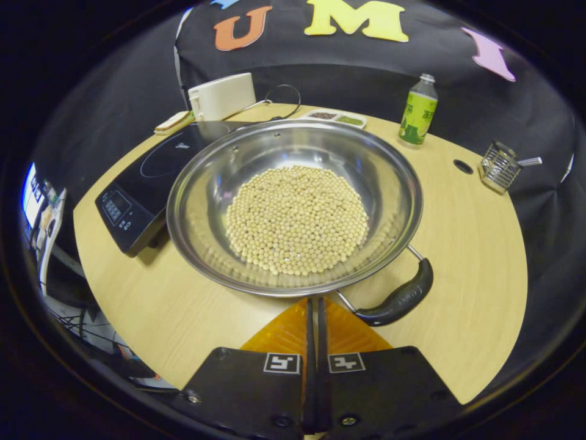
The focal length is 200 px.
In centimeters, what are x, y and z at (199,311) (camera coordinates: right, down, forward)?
(-10.6, 11.2, 17.5)

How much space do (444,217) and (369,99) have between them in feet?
1.80

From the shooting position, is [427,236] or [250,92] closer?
[427,236]

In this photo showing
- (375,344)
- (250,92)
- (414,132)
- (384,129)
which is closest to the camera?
(375,344)

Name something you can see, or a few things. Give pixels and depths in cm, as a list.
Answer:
- pot (295, 208): 22.5 cm
- induction cooktop (149, 174): 26.7 cm
- table (469, 244): 18.7 cm

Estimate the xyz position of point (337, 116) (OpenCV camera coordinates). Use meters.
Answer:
(0.111, -0.317, 0.448)

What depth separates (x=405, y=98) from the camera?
0.44 meters

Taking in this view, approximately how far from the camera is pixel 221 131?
0.34 m

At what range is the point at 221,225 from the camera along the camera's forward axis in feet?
0.70

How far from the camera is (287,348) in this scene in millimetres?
77

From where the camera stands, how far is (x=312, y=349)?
75mm

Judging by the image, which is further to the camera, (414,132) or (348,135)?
(414,132)

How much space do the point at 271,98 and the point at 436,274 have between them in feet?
2.75

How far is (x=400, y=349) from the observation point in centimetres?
5.9

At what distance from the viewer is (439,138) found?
0.40 meters

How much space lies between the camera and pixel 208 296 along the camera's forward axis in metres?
0.19

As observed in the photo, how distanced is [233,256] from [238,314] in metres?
0.07

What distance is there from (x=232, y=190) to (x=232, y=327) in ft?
0.60
